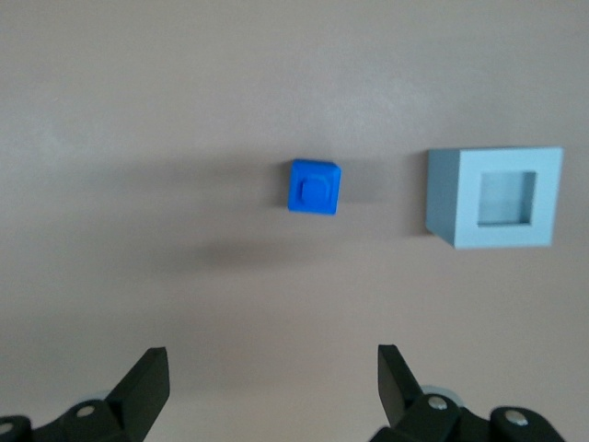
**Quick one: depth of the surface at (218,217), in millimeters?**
~406 mm

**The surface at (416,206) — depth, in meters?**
~0.404 m

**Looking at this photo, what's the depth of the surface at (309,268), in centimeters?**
~41.9 cm

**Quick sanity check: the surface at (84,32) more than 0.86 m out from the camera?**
No

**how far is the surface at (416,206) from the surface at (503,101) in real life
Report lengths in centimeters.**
~14.4 cm

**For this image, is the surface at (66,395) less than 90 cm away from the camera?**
Yes

